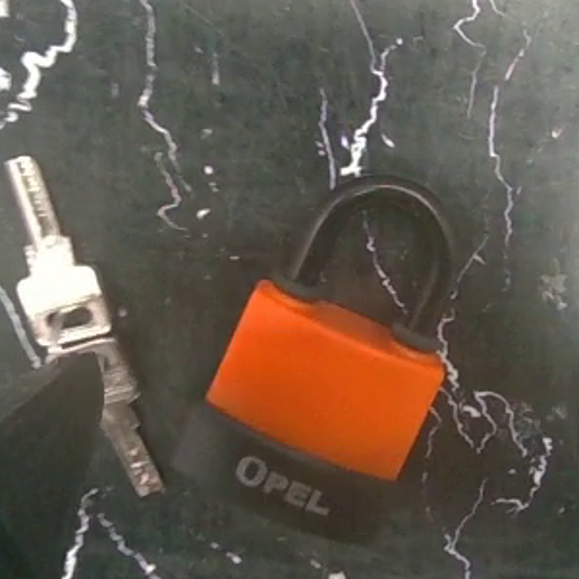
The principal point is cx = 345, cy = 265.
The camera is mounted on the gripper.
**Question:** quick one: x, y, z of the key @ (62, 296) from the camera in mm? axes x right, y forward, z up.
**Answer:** (-60, 179, -7)

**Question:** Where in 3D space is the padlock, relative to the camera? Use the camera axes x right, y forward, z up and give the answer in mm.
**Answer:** (-8, 163, -30)

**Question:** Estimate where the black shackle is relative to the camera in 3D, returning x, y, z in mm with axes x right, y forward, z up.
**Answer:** (4, 168, 14)

